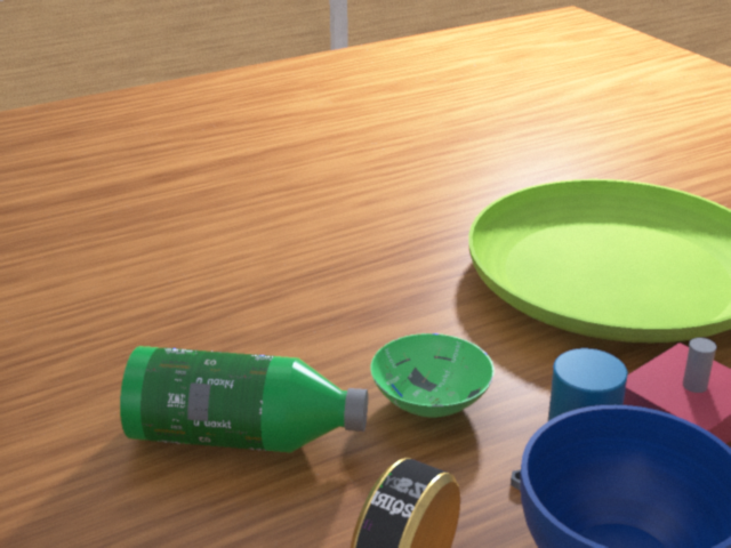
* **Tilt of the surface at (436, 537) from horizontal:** 90°
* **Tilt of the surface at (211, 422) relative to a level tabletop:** 82°
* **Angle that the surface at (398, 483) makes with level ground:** 7°
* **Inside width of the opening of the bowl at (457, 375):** 91 mm
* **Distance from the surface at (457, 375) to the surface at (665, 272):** 265 mm
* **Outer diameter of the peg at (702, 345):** 18 mm
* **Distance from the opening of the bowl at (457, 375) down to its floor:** 29 mm
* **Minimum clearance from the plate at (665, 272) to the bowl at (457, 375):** 76 mm
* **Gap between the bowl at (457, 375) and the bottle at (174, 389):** 15 mm
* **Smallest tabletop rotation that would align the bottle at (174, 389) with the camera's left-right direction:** 7°
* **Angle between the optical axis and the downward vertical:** 59°
